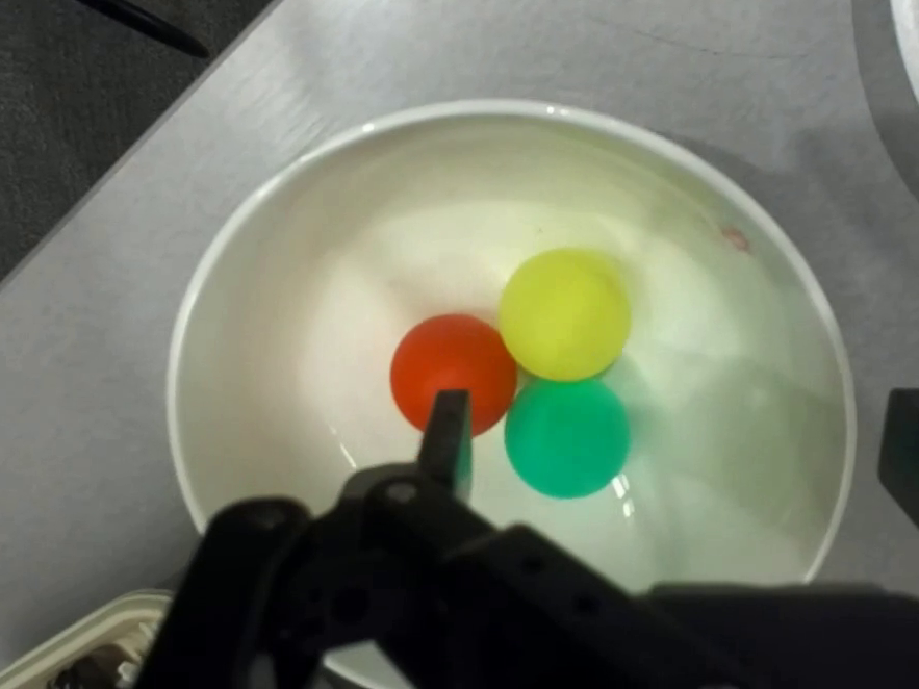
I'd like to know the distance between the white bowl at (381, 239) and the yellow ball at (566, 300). About 6.1 centimetres.
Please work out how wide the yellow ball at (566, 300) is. It's about 3.9 centimetres across.
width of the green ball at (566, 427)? 3.9 centimetres, roughly.
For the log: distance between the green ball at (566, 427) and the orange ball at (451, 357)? 4.1 centimetres or so.
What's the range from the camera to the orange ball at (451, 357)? About 23.2 centimetres.
